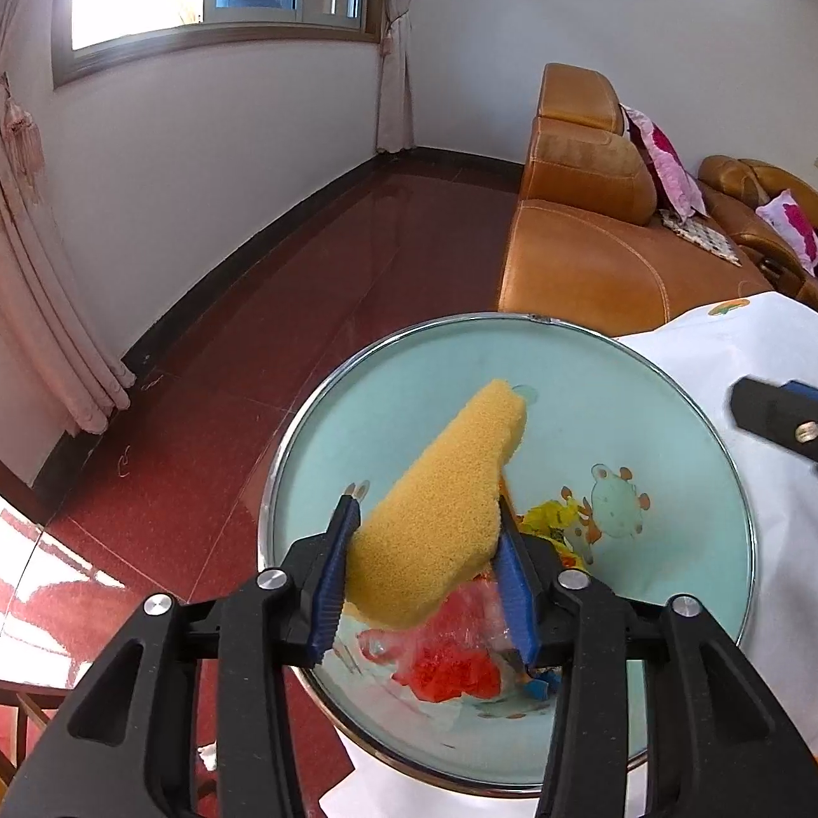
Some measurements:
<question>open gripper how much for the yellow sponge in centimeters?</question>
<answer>3.4 cm</answer>
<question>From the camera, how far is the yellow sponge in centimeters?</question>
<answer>10.1 cm</answer>
